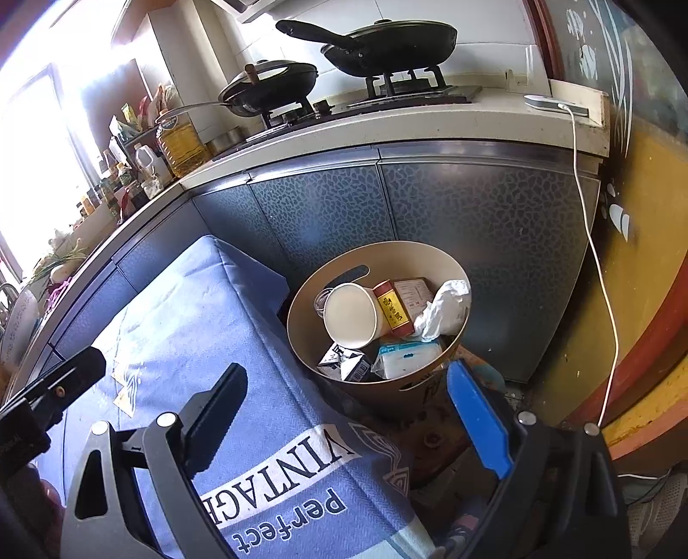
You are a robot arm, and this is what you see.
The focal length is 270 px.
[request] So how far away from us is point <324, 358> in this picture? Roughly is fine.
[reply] Roughly 30 cm.
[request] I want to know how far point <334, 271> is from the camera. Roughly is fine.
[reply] Roughly 37 cm.
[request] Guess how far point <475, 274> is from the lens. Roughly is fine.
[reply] Roughly 47 cm.
